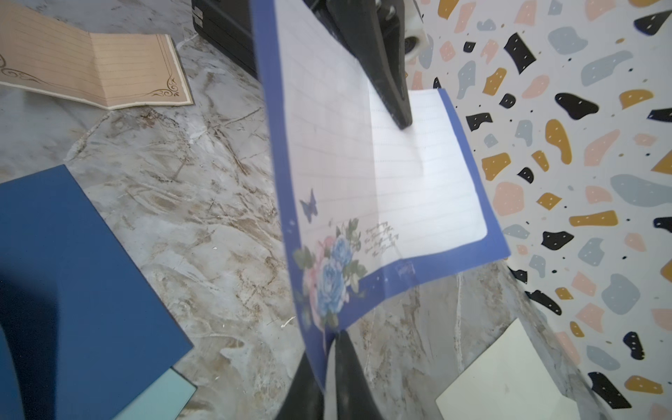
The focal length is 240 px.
Q1. Estimate the sideways and vertical offset of the paper at (106, 70) from the gripper's line of sight.
A1. left 292 millimetres / up 101 millimetres

Q2. After a 100 millimetres push forward along its pointing axis, is the end effector still shy of the paper at (106, 70)? Reply YES or NO.
A2. YES

